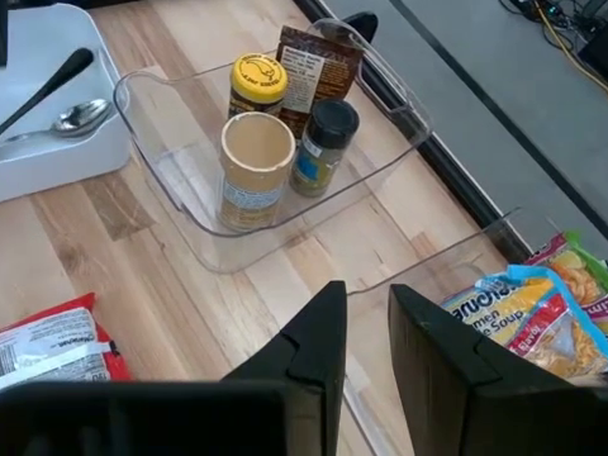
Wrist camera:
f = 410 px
- range to pixel <603, 335>: 320 mm.
- measured depth of pixel <373, 234>: 447 mm.
- pixel <464, 404> depth estimate: 59 mm.
- relative depth pixel <142, 196> wrt pixel <454, 326>: 332 mm.
- pixel <489, 134> vs pixel <167, 101> depth delta: 1448 mm.
